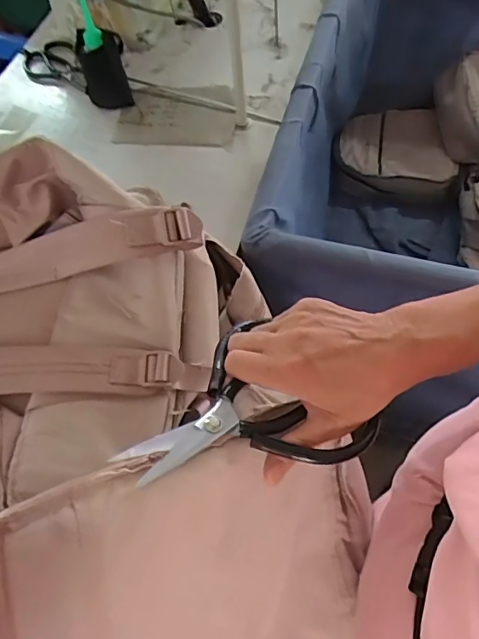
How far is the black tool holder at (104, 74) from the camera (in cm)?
84.4
